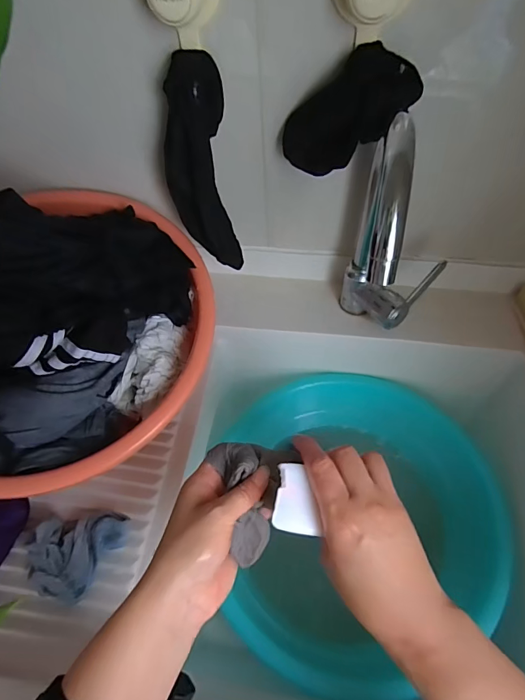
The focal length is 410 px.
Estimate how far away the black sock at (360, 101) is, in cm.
38.9
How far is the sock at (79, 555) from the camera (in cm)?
41.8
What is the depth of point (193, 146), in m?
0.424
